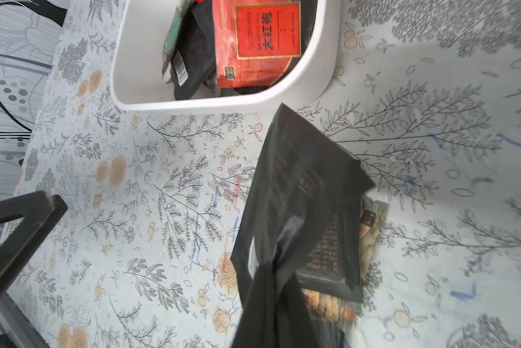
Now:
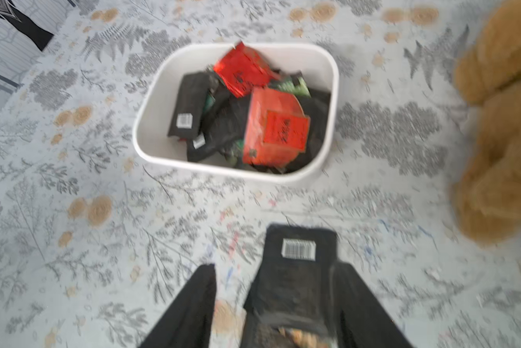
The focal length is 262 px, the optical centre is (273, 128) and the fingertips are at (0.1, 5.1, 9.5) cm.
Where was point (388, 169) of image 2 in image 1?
[438, 54]
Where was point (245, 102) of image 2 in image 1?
[209, 5]
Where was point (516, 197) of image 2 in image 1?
out of view
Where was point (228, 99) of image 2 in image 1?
[189, 9]
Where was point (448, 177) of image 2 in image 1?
out of view
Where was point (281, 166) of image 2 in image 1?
[271, 83]
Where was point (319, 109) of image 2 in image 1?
out of view
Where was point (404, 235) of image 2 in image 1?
[471, 150]
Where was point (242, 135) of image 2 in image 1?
[214, 53]
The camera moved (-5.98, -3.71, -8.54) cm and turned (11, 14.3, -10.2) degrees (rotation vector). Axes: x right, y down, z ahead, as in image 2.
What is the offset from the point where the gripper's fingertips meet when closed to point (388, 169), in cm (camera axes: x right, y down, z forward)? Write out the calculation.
Same point in image 1: (438, 54)
Lens distortion: small, but non-square pixels can throw off triangulation
Estimated depth: about 29.7 cm
Right of the camera: about 13.0 cm
Down from the camera: about 4.3 cm
Offset = (right, down, depth) - fingertips = (13.0, 4.3, 29.7) - (0.1, 5.1, 9.5) = (12.9, -0.8, 20.2) cm
Between the fingers? no
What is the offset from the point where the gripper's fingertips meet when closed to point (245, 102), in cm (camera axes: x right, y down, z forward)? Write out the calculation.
Same point in image 1: (209, 5)
Lens distortion: small
With the camera's turn undone = (209, 5) rotated by (-11, -14.3, 10.2) degrees = (161, 39)
Parallax in x = 161 - 245 = -84 px
Pixels from centre = 161 - 273 = -112 px
Depth = (focal length * move right - pixels from centre * move ahead) / parallax = (262 * (-5.98) - (-112) * (-8.54)) / (-84) = (-1566.76 - 956.48) / (-84) = -2523.24 / (-84) = 30.0 cm
Right of the camera: about -3.2 cm
Down from the camera: about -2.8 cm
Offset = (right, down, depth) - fingertips = (-3.2, -2.8, 30.0) - (0.1, 5.1, 9.5) = (-3.3, -7.9, 20.5) cm
Between the fingers? no
